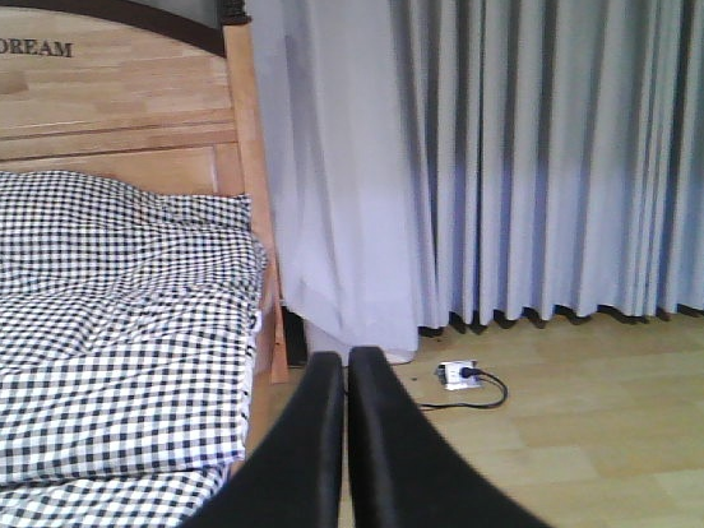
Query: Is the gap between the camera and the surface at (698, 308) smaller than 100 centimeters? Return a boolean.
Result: False
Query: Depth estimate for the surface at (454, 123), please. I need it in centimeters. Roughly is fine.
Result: 181
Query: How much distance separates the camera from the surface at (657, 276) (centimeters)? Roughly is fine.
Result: 200
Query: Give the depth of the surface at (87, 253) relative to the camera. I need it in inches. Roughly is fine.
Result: 58
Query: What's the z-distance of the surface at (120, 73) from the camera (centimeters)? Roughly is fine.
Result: 159
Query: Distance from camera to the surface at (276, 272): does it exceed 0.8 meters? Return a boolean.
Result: True
